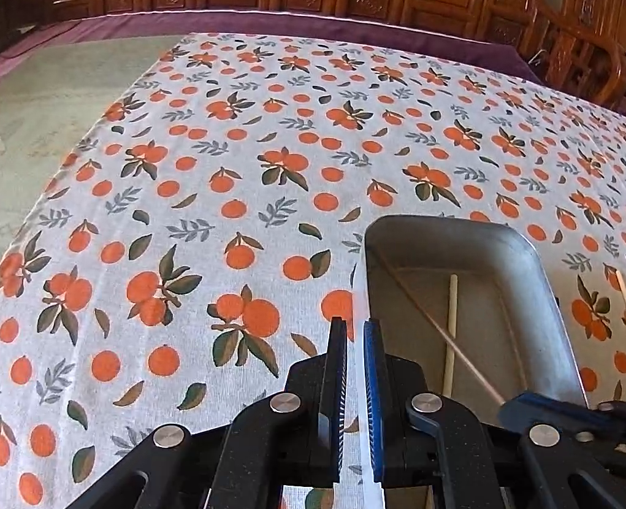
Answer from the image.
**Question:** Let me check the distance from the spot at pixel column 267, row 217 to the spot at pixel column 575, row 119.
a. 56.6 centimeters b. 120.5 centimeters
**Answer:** a. 56.6 centimeters

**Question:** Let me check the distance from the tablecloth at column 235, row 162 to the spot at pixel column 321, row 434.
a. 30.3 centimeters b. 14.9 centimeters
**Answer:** a. 30.3 centimeters

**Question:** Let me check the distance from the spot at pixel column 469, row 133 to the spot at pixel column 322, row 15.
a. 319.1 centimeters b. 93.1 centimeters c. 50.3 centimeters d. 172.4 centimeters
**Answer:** b. 93.1 centimeters

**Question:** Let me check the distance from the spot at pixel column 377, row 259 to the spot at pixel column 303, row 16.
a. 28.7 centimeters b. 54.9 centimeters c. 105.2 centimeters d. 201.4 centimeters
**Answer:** c. 105.2 centimeters

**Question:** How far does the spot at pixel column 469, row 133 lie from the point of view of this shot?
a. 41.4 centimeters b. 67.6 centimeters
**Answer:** a. 41.4 centimeters

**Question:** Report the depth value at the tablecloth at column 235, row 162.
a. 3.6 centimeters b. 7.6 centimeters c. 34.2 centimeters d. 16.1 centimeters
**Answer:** c. 34.2 centimeters

